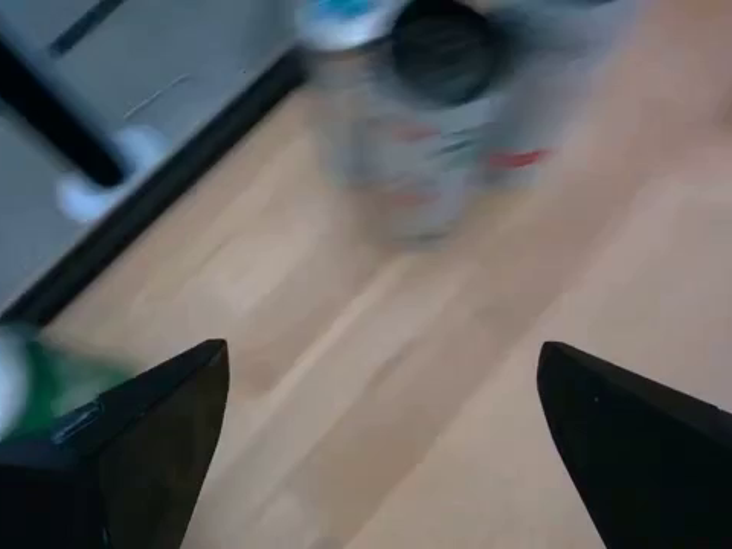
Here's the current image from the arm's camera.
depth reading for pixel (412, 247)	339 millimeters
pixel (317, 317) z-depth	327 millimeters
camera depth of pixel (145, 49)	1547 millimeters
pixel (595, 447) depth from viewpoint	88 millimeters
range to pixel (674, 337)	318 millimeters
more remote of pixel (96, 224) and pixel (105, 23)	Pixel (105, 23)
